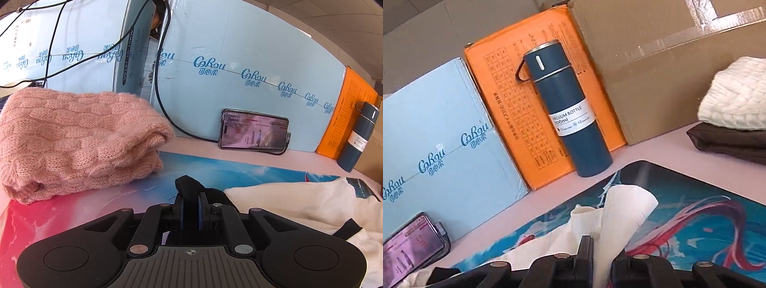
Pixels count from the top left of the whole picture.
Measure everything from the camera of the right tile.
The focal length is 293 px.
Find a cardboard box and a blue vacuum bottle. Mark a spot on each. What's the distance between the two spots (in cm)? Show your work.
Cardboard box: at (686, 42), depth ≈ 44.4 cm
Blue vacuum bottle: at (565, 112), depth ≈ 43.9 cm
Gap across the image ≈ 23.8 cm
Depth gap = 44.4 - 43.9 = 0.5 cm
Total distance = √(gap across the image² + depth gap²) = √(23.8² + 0.5²) = 23.8 cm
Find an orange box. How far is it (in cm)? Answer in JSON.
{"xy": [511, 82], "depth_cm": 47.2}
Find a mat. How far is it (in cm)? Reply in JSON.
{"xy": [764, 245], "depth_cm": 19.8}
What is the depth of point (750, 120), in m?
0.316
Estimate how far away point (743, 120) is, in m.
0.324
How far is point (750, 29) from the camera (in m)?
0.424
